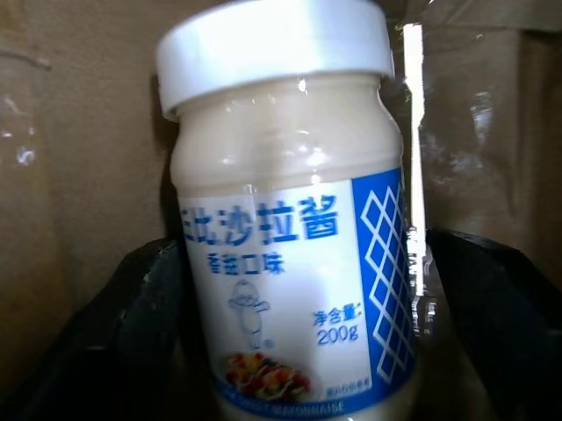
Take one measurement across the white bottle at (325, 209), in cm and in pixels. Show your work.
Actual size ~ 4.9 cm
Opposite edges: (184, 226), (402, 201)
Apparent size = sqrt((402 - 184)**2 + (226 - 201)**2) = 219 px
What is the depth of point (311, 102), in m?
0.065
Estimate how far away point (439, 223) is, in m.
0.111
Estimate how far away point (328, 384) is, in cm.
7.2
